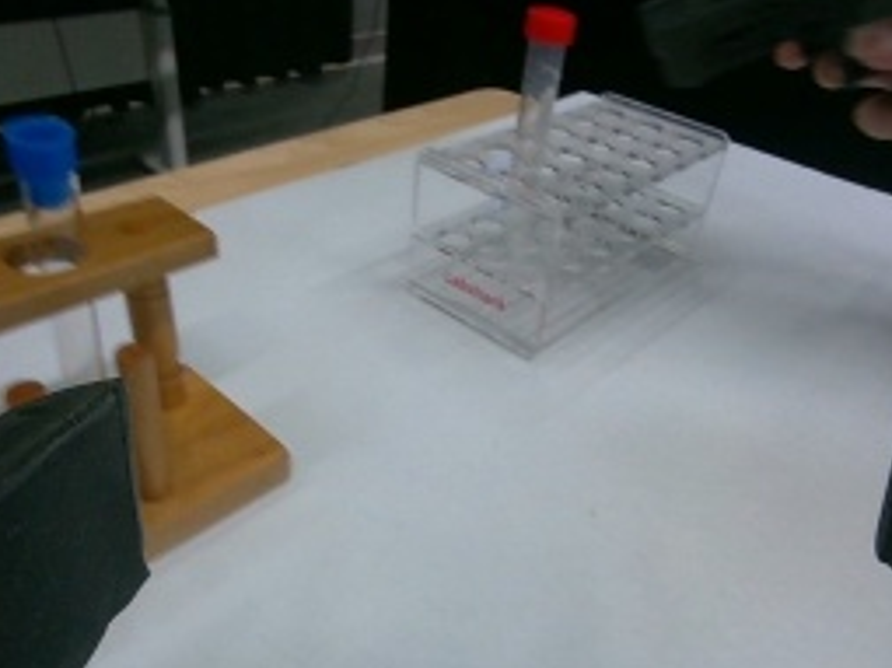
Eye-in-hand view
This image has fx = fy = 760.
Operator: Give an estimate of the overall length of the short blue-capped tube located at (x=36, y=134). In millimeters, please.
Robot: around 24 millimeters
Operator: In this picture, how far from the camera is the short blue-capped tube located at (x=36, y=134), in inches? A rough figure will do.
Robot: Depth: 8 inches.
